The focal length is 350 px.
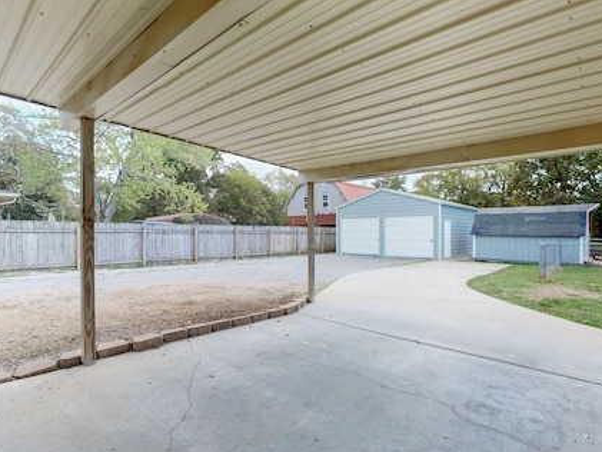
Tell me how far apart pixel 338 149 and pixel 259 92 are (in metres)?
1.83

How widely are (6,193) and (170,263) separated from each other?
229 inches

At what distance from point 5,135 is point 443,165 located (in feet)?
62.4

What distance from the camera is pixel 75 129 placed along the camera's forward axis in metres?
3.56

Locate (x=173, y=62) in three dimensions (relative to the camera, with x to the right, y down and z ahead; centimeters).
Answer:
(-71, -93, 211)

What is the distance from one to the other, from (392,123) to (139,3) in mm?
2329

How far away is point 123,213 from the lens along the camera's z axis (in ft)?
75.2

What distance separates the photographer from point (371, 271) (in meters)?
10.4

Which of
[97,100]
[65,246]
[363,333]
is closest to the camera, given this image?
[97,100]

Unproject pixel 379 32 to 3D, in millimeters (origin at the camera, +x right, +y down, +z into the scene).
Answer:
(458, -1095, 1988)

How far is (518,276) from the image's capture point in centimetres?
900

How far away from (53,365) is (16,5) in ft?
8.85

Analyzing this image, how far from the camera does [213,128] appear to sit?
3900 millimetres

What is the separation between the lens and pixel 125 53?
2362mm

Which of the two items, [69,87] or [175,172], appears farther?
[175,172]

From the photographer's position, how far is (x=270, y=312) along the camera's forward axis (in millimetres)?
4997

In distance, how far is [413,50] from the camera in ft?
7.00

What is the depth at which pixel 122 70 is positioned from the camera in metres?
2.41

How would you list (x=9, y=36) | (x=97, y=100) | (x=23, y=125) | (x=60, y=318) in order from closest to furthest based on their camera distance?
1. (x=9, y=36)
2. (x=97, y=100)
3. (x=60, y=318)
4. (x=23, y=125)

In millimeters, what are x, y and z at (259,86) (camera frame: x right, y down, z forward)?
(-299, -1073, 2799)

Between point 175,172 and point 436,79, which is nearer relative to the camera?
point 436,79

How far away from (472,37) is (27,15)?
2.47 meters

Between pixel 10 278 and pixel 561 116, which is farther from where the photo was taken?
pixel 10 278
